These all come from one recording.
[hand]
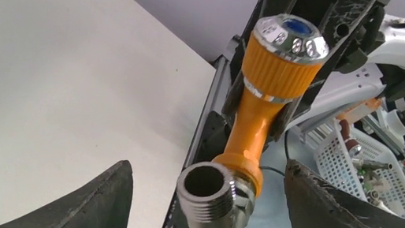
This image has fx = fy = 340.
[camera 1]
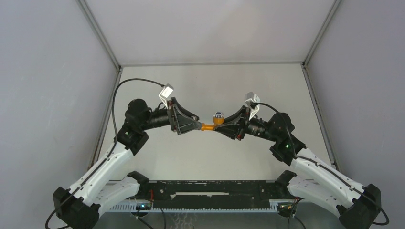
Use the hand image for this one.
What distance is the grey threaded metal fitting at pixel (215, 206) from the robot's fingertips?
~2.9 cm
